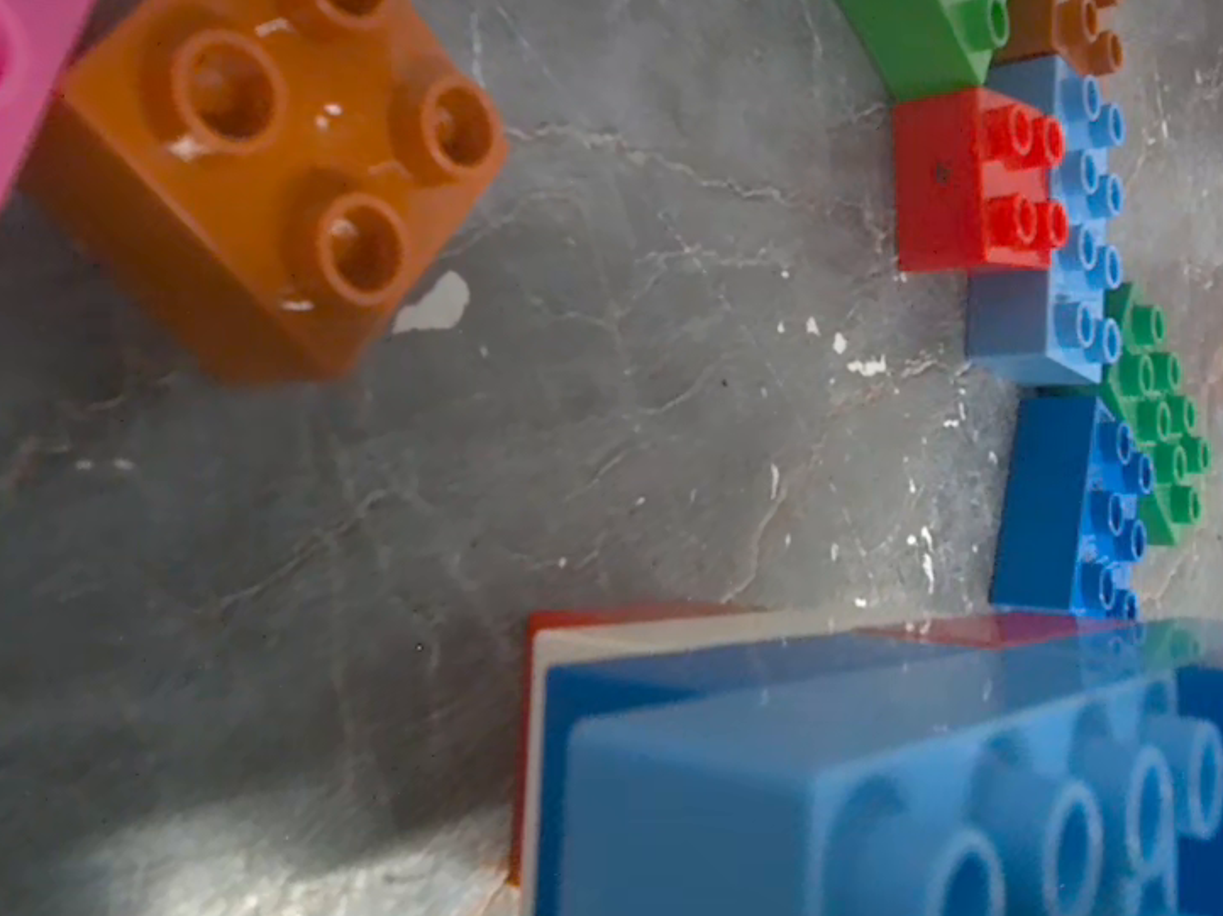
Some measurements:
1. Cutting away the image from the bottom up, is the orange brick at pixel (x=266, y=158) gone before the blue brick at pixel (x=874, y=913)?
no
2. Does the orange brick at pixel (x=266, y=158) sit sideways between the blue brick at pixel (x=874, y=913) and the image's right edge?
no
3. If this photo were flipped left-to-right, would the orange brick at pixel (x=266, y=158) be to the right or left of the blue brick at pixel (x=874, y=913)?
right
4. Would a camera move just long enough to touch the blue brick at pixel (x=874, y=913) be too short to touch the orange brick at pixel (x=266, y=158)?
yes
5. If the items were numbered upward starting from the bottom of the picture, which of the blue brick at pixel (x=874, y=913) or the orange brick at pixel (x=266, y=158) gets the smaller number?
the blue brick
